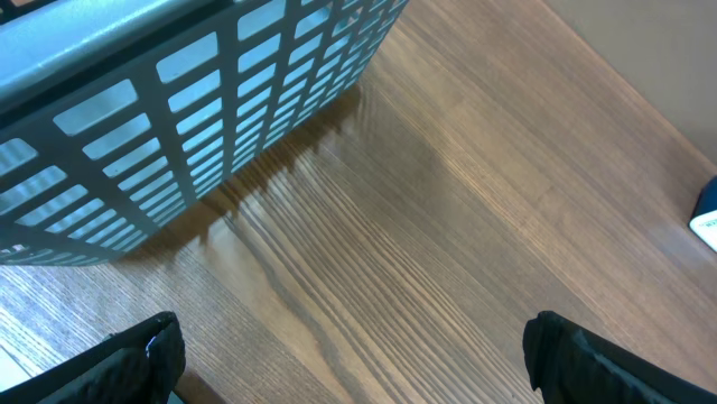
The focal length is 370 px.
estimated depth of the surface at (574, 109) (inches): 21
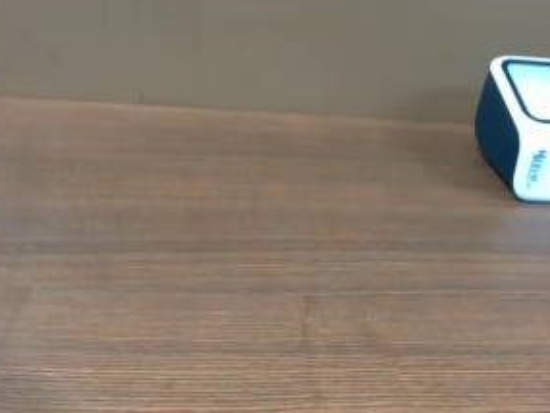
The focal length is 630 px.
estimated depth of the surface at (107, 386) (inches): 12
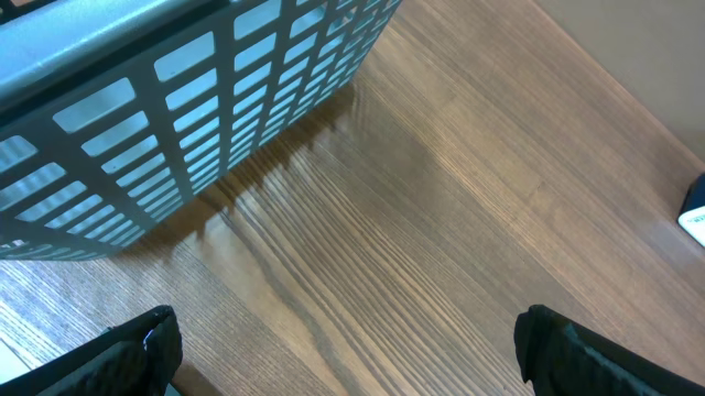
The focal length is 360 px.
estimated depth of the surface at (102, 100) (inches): 5
